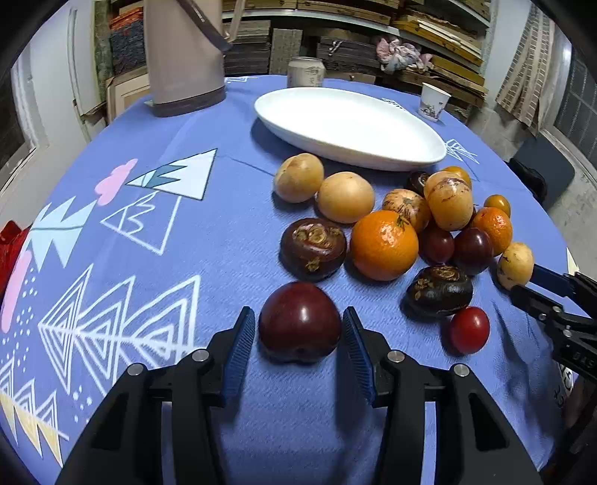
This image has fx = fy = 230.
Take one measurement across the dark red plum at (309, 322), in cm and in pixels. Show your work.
True size ~ 3.8 cm
Endpoints: (258, 320), (341, 324)
Size in pixels = sqrt((341 - 258)**2 + (324 - 320)**2) = 83 px
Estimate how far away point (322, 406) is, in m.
0.099
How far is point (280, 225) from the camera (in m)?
0.171
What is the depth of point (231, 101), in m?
0.354
